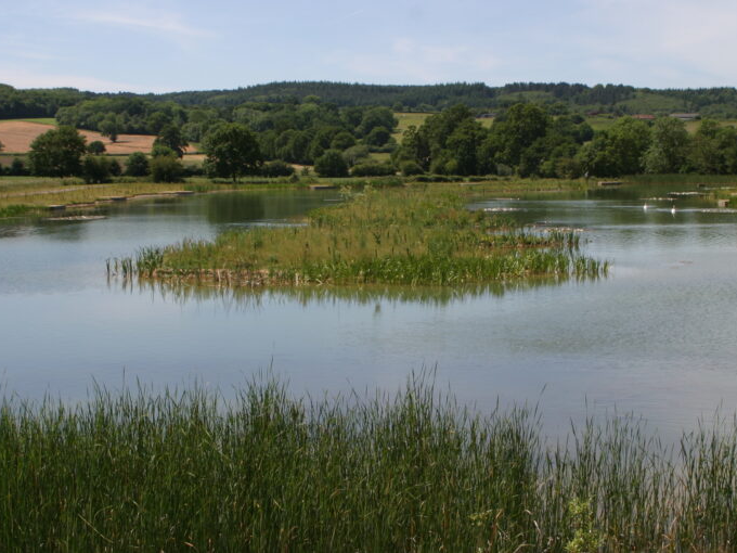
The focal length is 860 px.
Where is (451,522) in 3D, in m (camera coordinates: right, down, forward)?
(0.55, 1.63, 5.74)

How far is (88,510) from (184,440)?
1218mm

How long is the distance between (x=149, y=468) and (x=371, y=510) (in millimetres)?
1693

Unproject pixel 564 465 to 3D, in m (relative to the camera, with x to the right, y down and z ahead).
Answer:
(1.54, 1.49, 6.74)

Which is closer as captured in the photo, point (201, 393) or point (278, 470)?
point (278, 470)

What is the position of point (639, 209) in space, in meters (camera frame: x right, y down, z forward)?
(15.35, -3.77, 48.13)

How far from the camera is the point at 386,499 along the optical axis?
6015mm

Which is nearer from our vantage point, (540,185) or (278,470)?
(278,470)

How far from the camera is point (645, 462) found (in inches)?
306

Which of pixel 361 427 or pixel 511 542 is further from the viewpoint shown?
pixel 361 427

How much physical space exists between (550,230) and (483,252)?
29.7 ft

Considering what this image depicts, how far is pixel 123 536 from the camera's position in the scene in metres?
5.54

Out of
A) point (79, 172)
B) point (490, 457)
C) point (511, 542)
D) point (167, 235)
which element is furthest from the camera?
point (79, 172)

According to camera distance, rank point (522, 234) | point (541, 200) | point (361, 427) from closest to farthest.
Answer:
point (361, 427) < point (522, 234) < point (541, 200)

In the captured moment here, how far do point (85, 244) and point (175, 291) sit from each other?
11.9m

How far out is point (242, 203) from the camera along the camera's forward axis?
187ft

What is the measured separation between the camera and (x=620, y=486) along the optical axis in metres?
6.46

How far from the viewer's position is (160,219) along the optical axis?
138 feet

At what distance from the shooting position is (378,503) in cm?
604

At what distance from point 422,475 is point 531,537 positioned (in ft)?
3.43

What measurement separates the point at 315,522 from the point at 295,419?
72.4 inches

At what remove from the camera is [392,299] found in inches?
722

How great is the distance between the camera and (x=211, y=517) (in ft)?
18.8
